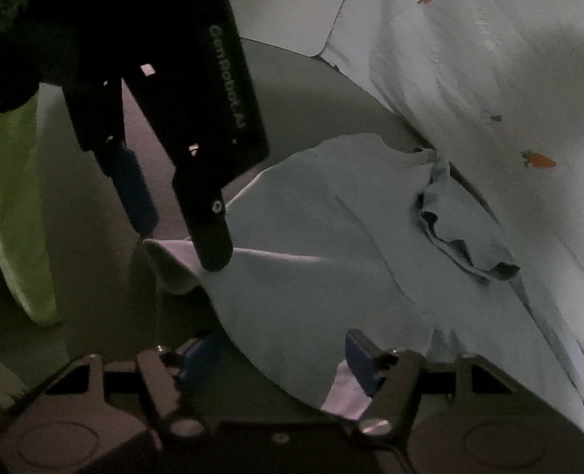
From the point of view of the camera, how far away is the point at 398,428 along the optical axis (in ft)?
0.173

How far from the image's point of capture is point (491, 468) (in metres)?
0.036

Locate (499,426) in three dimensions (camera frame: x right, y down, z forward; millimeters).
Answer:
(43, 38, 47)

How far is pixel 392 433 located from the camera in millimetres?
51

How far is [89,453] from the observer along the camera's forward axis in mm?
38

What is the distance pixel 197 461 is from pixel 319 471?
0.021 metres

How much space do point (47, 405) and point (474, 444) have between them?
0.090 m

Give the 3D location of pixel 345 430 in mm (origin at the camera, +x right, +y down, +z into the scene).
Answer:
(11, 37, 53)

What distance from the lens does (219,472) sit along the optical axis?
0.134 ft

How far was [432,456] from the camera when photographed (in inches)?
1.67

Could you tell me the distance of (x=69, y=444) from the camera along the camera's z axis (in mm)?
39

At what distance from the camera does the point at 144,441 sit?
0.046 meters

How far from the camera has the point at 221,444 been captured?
49 mm

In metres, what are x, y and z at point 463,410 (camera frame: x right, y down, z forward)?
(0.038, 0.038, 0.055)
